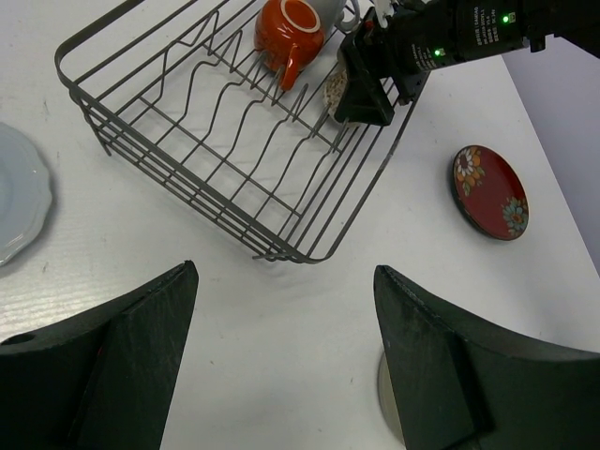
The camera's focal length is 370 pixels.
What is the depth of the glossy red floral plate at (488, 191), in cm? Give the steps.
Real span ~ 16.1 cm
Opposite edges: (458, 152), (521, 235)
Span in pixels = sqrt((521 - 458)**2 + (235 - 152)**2) = 104 px
Depth = focal length * real span / span in pixels = 370 * 16.1 / 104 = 57.3 cm
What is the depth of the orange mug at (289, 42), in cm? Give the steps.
Real span ~ 7.8 cm
Opposite edges: (257, 17), (312, 60)
Span in pixels = sqrt((312 - 257)**2 + (60 - 17)**2) = 70 px
Depth = focal length * real span / span in pixels = 370 * 7.8 / 70 = 41.2 cm
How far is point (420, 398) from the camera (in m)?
0.094
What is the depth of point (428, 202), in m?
0.523
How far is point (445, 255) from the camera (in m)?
0.504
